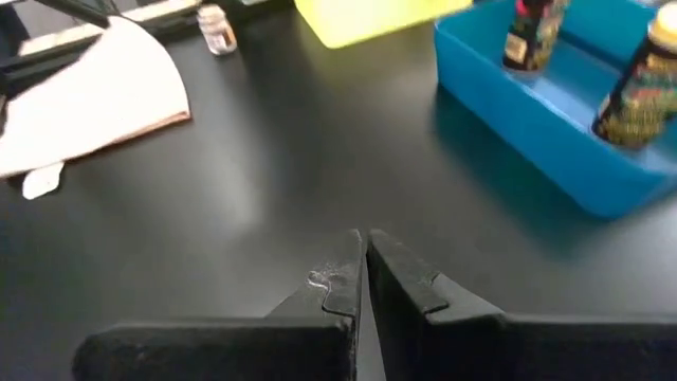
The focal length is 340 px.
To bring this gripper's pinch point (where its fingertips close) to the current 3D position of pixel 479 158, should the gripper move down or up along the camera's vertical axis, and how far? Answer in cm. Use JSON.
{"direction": "up", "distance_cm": 4.8}

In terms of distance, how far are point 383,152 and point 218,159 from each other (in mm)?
176

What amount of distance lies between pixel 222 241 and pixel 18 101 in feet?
1.288

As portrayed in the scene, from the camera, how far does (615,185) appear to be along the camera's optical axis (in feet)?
0.786

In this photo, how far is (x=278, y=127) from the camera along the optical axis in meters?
0.393

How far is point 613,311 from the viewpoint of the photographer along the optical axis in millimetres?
229

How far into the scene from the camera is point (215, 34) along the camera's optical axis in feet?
1.623

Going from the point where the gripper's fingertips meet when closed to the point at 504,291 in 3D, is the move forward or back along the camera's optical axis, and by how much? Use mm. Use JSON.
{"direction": "forward", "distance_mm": 138}

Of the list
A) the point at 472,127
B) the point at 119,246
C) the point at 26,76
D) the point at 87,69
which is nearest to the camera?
the point at 119,246

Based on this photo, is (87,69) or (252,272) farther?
(87,69)

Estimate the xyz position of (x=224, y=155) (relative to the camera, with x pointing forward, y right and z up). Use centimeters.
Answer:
(37.6, -12.2, 3.8)

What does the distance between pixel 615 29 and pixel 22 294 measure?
24.89 inches

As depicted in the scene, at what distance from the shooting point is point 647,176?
0.219m

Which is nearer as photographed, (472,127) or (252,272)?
(252,272)

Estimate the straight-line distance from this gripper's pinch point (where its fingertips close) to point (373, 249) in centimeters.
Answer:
1.8

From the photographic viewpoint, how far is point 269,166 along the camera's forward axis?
0.355 m

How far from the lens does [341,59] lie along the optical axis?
0.466 metres

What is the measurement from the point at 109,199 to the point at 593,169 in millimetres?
435

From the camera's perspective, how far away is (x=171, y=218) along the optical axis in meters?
0.328

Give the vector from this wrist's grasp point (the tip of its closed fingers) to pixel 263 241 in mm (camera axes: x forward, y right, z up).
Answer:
(190, -74, -26)

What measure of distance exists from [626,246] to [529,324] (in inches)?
11.65

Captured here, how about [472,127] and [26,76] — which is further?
[26,76]

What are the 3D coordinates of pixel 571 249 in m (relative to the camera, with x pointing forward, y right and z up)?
(0.260, 0.178, -0.045)

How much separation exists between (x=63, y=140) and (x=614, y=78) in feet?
2.069

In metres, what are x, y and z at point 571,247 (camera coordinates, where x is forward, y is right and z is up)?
(0.261, 0.178, -0.044)

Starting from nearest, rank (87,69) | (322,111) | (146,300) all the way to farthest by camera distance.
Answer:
(146,300) → (322,111) → (87,69)

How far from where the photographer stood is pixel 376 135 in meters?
0.364
